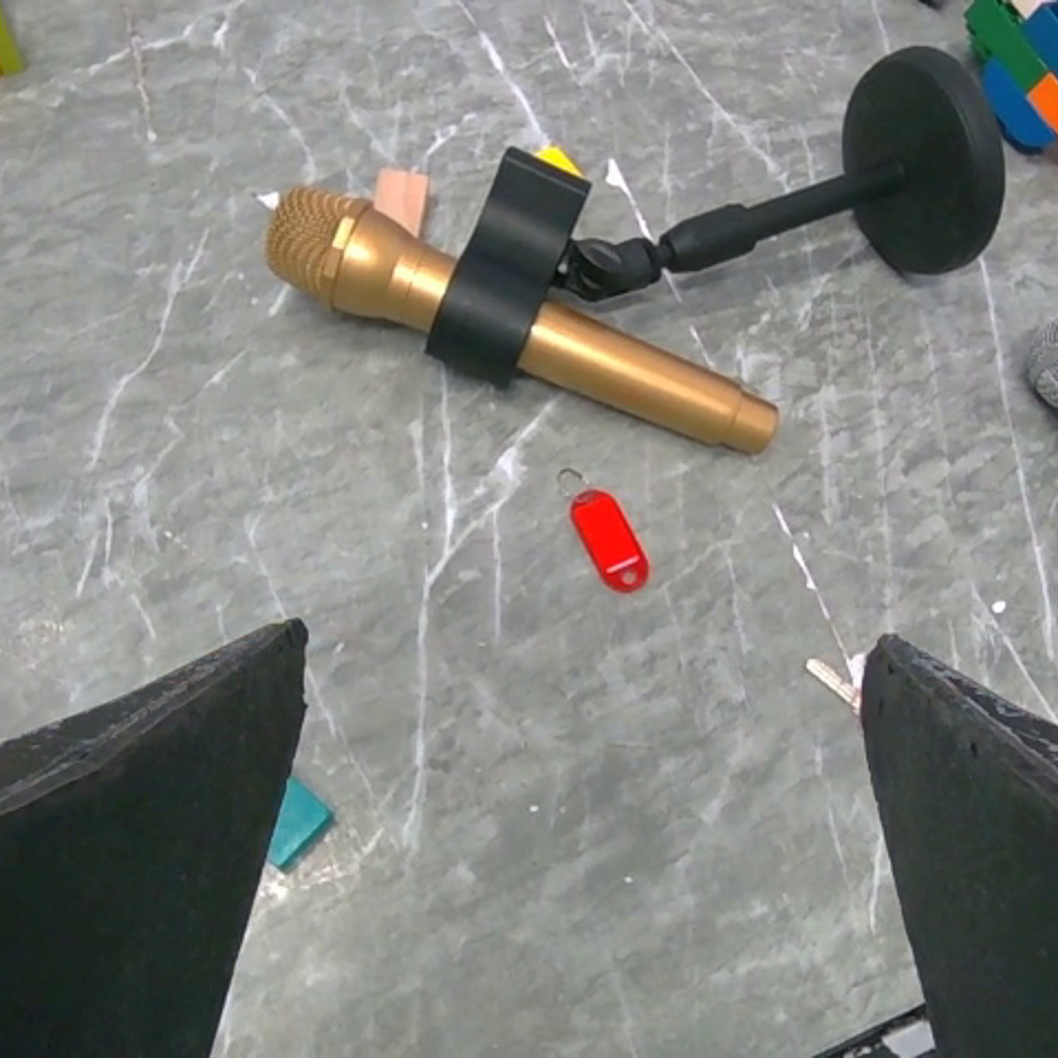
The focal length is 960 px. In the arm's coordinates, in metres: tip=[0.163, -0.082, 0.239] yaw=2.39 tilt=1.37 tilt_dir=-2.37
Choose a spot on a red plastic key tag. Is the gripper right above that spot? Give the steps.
Red plastic key tag: pixel (600, 523)
Spot straight below the gripper: (473, 863)
Offset right in the picture ≈ 0.044 m
Offset up in the picture ≈ 0.142 m
Picture right, in the arm's axes = (cos(yaw), sin(yaw)) = (cos(2.39), sin(2.39)) = (-0.731, 0.683)
Picture up, in the arm's axes = (-sin(yaw), cos(yaw)) = (-0.683, -0.731)
Move = offset right × picture right + offset up × picture up = 0.044 × (-0.731, 0.683) + 0.142 × (-0.683, -0.731) = (-0.129, -0.074) m
Goal = tip + move = (0.163, -0.082) + (-0.129, -0.074) = (0.034, -0.156) m
Length of the move = √((-0.129)² + (-0.074)²) = 0.149 m
Lined up (within 0.02 m)? 0.149 ≥ 0.02, so no
